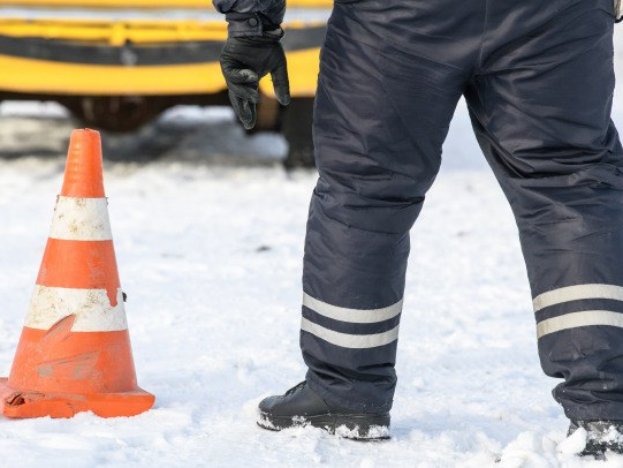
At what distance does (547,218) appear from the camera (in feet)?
14.7

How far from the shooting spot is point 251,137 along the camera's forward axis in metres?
17.9

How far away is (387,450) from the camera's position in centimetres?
471

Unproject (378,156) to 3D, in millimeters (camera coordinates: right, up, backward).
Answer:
(126, 147, -4500)

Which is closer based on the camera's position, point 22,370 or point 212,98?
point 22,370

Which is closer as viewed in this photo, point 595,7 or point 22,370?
point 595,7

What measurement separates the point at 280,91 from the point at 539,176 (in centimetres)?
71

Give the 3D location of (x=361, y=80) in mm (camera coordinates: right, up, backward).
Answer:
(94, 291, -4504)

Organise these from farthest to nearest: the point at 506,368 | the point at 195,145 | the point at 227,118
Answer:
the point at 227,118 > the point at 195,145 > the point at 506,368

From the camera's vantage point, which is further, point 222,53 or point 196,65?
point 196,65

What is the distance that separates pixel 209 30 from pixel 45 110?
10365 millimetres

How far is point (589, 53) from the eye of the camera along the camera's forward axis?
14.4ft

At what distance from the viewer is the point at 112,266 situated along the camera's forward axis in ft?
17.9

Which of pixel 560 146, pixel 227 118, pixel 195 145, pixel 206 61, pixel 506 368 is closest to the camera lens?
pixel 560 146

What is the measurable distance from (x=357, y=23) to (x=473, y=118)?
0.35 meters

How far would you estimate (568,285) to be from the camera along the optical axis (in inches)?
174

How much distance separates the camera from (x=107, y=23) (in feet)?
40.2

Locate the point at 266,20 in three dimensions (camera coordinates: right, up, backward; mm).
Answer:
(-88, 419, -4668)

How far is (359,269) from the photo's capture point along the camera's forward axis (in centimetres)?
464

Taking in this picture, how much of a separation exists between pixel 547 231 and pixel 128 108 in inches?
381

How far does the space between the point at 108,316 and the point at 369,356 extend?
865mm

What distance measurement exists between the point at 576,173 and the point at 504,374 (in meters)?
1.71

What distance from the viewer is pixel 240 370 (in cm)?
591
